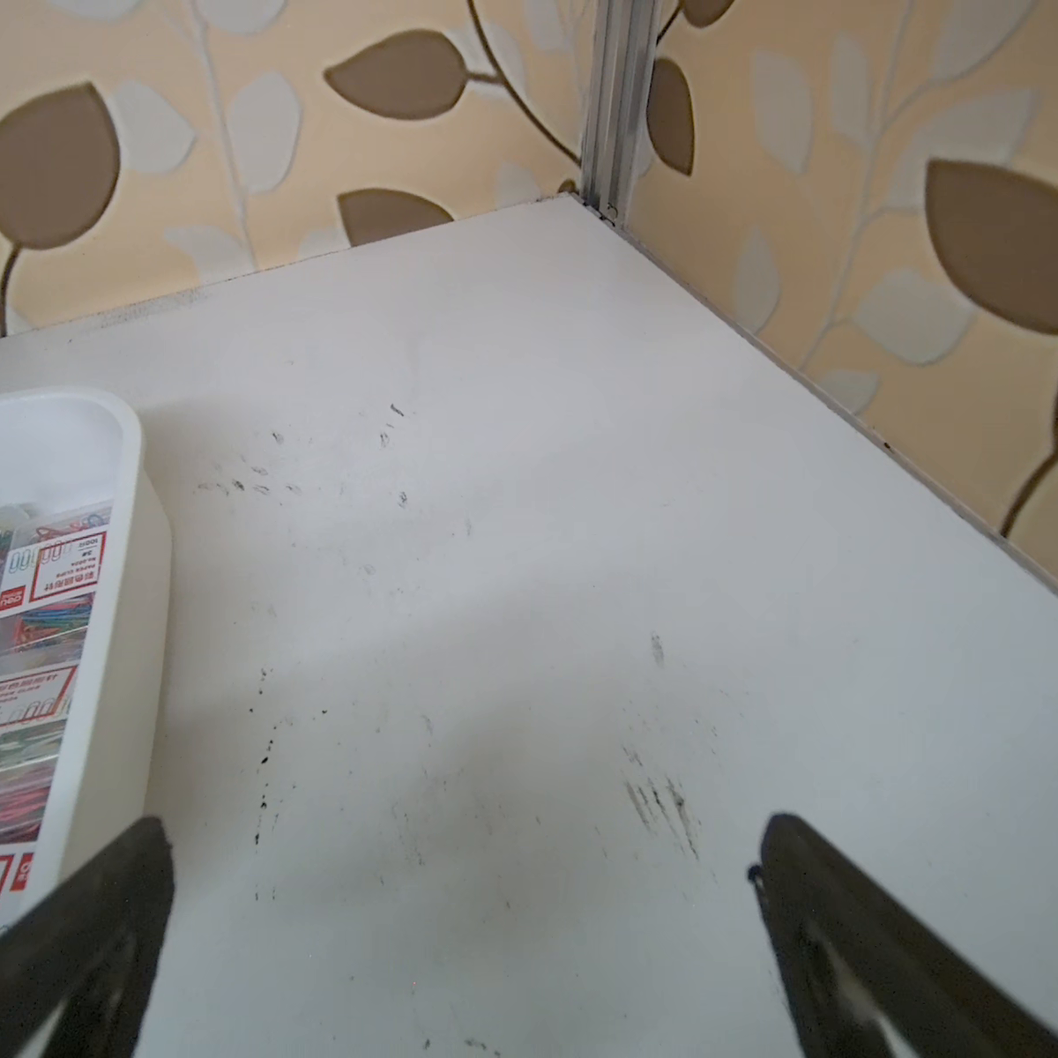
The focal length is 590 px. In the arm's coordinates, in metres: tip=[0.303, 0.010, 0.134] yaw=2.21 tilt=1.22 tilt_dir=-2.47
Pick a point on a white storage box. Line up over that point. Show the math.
White storage box: pixel (43, 450)
Spot straight below the gripper: (493, 982)
Gap right in the picture ≈ -0.209 m
Gap up in the picture ≈ 0.187 m
Picture right, in the arm's axes = (cos(yaw), sin(yaw)) = (cos(2.21), sin(2.21)) = (-0.597, 0.803)
Picture up, in the arm's axes = (-sin(yaw), cos(yaw)) = (-0.803, -0.597)
Move = gap right × picture right + gap up × picture up = -0.209 × (-0.597, 0.803) + 0.187 × (-0.803, -0.597) = (-0.025, -0.279) m
Goal = tip + move = (0.303, 0.010) + (-0.025, -0.279) = (0.278, -0.269) m
Length of the move = √((-0.025)² + (-0.279)²) = 0.280 m
Lined up before moving (within 0.02 m)? 0.280 ≥ 0.02, so no
